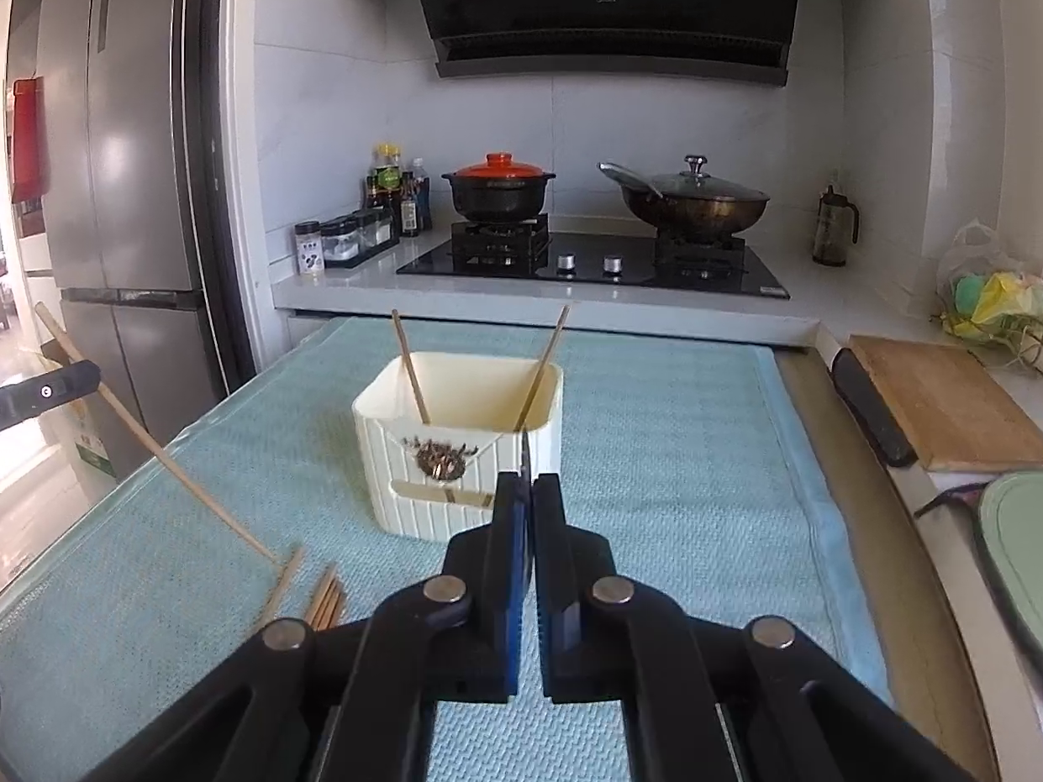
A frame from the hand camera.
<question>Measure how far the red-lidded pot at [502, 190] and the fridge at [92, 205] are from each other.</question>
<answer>1087 mm.</answer>
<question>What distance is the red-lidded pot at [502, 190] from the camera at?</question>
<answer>1034 mm.</answer>
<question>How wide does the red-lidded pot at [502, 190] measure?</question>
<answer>202 mm.</answer>
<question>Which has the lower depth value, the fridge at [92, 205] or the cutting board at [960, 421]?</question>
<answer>The cutting board.</answer>
